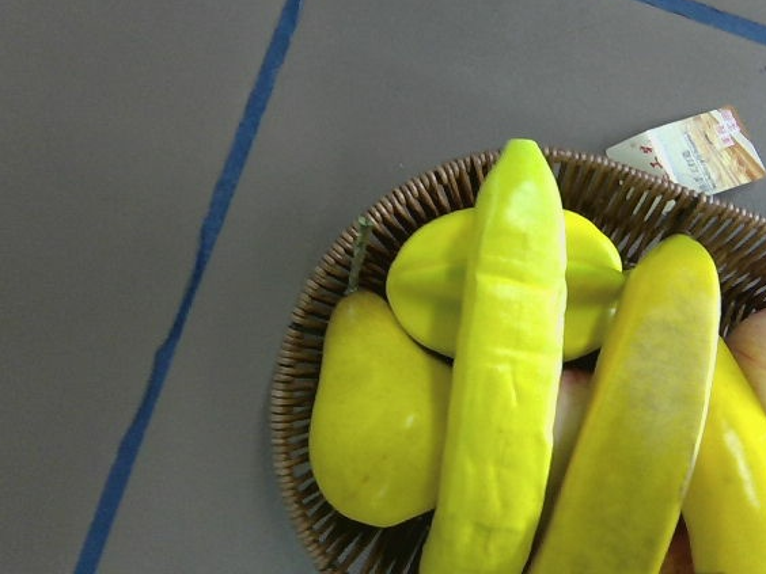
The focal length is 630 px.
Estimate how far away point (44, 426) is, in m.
0.314
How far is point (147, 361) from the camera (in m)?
0.316
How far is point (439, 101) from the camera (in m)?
0.325
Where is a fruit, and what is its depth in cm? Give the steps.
Position in the image: (614, 520)
Endpoints: (590, 398), (700, 434)
Size in pixels = √((700 - 590)² + (434 - 398)²) = 116 px
Physical size ≈ 3.7 cm
Distance from the camera = focal length · physical size / size in pixels = 630 · 3.7 / 116 = 20.1 cm
